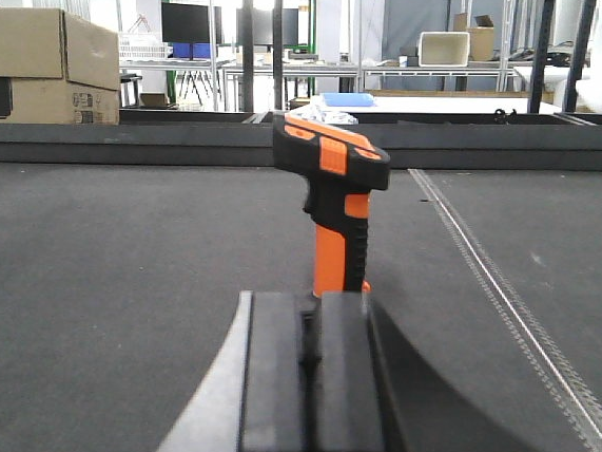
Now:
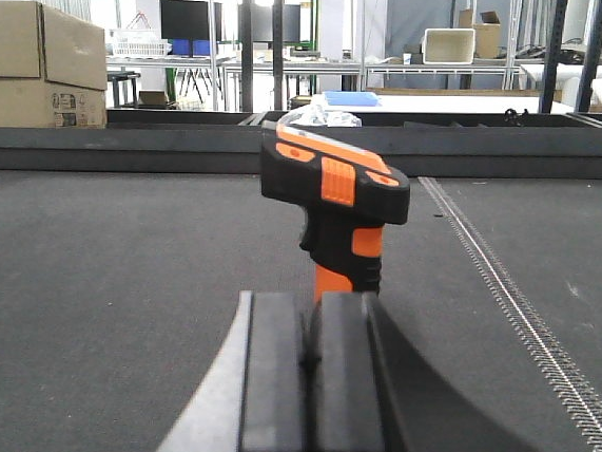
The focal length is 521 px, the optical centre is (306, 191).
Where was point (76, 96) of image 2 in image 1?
[93, 96]
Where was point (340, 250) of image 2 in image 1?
[335, 212]
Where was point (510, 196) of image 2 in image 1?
[490, 185]
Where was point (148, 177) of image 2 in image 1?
[161, 169]
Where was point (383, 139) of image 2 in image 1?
[375, 134]
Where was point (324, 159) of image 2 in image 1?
[322, 138]
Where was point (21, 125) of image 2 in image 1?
[44, 121]
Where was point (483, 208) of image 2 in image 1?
[465, 194]
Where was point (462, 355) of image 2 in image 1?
[437, 304]
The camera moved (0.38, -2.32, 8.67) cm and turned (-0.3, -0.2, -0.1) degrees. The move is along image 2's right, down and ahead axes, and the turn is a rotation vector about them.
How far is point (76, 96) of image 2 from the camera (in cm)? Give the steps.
Match in image 1: (93, 96)
Lens distortion: small
Without the rotation = (93, 96) rotated by (0.3, 0.2, 0.1) degrees = (95, 93)
Disparity in x = 95 − 76 = 19 px
Pixels from centre = 95 − 306 = -211 px
Depth = (focal length × move right − pixels from centre × move ahead) ÷ disparity = (521 × 0.38 − (-211) × 8.67) ÷ 19 = (197.98 − (-1829.37)) ÷ 19 = 2027.35 ÷ 19 = 106.7 cm
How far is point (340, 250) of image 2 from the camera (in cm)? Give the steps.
Match in image 1: (335, 212)
Lens distortion: small
Without the rotation = (335, 212) rotated by (0.3, 0.2, 0.1) degrees = (337, 209)
Disparity in y = 209 − 250 = -41 px
Pixels from centre = 209 − 191 = 18 px
Depth = (focal length × move down − pixels from centre × move ahead) ÷ disparity = (521 × (-2.32) − 18 × 8.67) ÷ (-41) = (-1208.72 − 156.06) ÷ (-41) = -1364.78 ÷ (-41) = 33.3 cm
